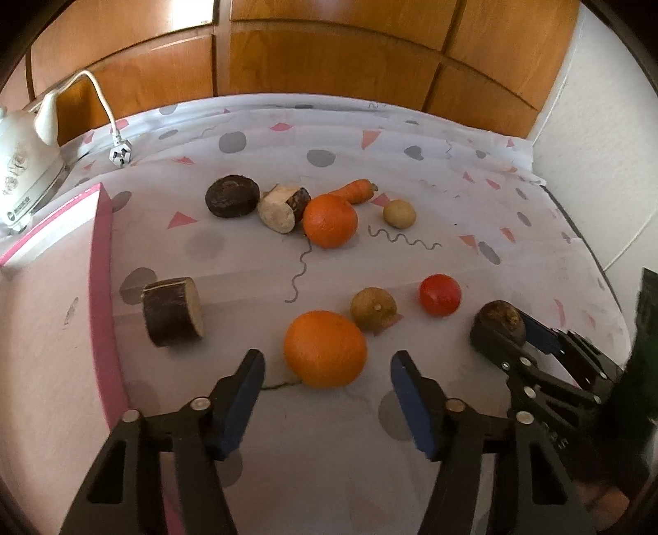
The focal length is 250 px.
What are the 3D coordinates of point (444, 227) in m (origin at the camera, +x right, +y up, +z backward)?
(0.115, 0.057, -0.222)

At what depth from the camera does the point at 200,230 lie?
0.169 metres

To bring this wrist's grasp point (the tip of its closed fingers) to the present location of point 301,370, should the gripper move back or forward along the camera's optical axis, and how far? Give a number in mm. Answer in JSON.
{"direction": "back", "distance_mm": 21}

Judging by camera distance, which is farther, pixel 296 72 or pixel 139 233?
pixel 296 72

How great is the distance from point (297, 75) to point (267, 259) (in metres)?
0.342

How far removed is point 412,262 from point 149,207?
22.9cm

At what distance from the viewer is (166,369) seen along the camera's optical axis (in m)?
0.113

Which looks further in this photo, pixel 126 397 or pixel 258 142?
pixel 258 142

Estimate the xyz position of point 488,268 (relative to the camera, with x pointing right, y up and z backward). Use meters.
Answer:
(0.152, 0.017, -0.202)

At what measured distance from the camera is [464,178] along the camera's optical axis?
0.968ft

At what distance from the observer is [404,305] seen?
0.539 ft

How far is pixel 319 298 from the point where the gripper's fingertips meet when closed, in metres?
0.037

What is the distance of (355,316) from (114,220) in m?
0.220

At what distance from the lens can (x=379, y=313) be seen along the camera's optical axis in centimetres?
13.6

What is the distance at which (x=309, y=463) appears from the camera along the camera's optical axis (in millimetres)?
102

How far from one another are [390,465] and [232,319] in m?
0.120

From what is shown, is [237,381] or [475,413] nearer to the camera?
[475,413]

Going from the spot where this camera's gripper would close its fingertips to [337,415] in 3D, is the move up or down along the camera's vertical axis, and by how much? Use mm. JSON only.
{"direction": "down", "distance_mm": 31}

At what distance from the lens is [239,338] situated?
13.3 centimetres

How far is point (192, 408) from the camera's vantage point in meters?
0.067

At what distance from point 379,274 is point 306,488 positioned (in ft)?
0.468

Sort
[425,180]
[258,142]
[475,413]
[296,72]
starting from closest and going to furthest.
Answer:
[475,413] < [258,142] < [425,180] < [296,72]

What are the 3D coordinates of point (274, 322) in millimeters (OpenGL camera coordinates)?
(-30, -20, -142)

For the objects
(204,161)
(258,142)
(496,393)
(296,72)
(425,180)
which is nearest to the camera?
(496,393)

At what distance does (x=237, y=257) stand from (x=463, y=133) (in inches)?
20.04

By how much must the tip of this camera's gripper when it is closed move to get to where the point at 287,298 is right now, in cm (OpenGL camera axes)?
(-2.3, 2.8, -2.1)

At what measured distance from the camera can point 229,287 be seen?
14.9cm
